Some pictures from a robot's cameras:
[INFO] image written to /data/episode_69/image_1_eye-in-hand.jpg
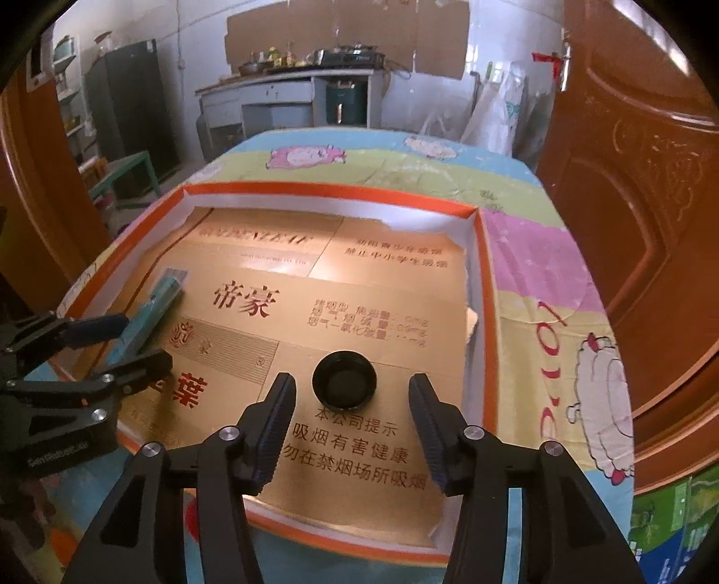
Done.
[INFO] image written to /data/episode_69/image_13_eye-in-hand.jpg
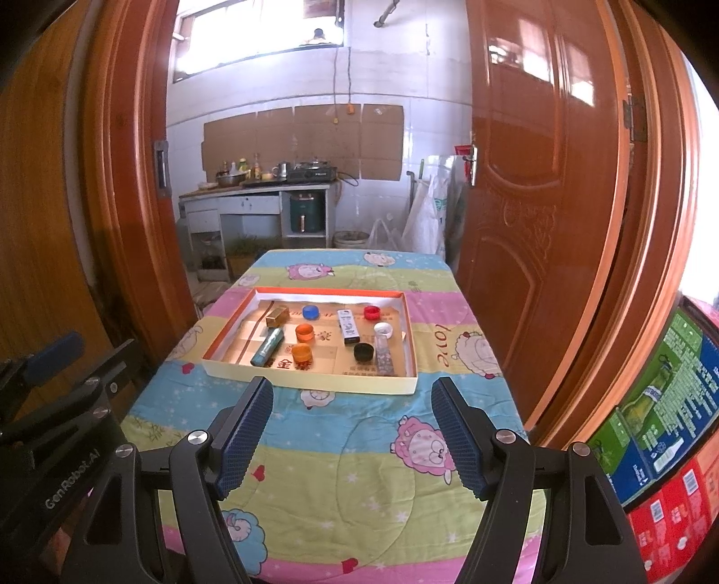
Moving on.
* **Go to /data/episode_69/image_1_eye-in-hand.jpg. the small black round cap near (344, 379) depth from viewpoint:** 13.2 centimetres
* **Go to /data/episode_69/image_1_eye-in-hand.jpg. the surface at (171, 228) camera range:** 23.7 centimetres
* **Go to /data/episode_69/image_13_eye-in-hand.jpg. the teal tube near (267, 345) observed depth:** 40.7 centimetres
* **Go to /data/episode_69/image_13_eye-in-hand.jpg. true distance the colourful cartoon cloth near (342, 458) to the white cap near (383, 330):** 23.4 centimetres
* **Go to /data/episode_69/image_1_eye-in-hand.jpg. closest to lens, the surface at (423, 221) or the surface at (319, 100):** the surface at (423, 221)
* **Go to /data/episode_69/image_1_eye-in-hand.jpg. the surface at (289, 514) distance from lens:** 9.8 centimetres
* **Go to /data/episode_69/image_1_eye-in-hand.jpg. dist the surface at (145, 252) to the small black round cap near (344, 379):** 23.1 centimetres
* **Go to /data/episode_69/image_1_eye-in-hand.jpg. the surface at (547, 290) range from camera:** 18.9 centimetres
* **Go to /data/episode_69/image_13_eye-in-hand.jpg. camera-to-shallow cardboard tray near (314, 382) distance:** 34.4 centimetres
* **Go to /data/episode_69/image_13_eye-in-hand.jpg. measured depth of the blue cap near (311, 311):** 49.3 centimetres
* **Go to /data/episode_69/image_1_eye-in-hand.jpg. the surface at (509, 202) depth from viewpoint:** 28.1 centimetres
